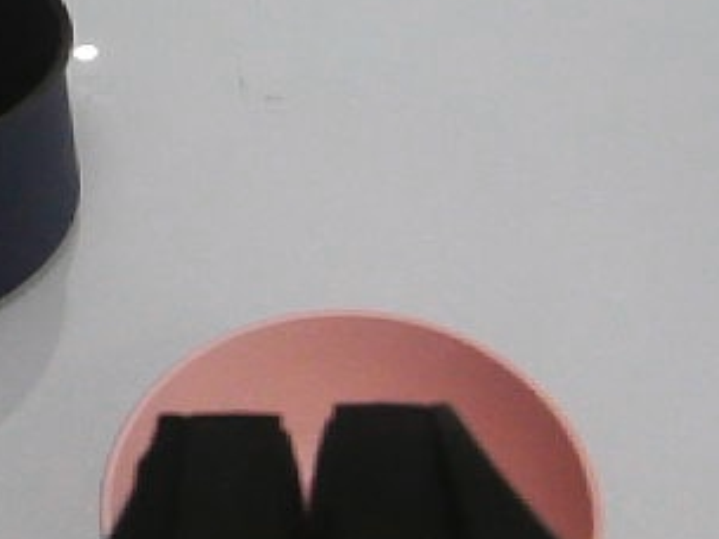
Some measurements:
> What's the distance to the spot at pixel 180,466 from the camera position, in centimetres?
approximately 10.0 centimetres
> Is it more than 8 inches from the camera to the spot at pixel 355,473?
no
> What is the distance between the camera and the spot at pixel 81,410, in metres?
approximately 0.413 metres
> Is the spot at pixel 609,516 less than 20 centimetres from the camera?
no
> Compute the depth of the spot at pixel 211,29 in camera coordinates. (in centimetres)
approximately 62.0 centimetres
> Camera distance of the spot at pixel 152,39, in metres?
approximately 0.609 metres
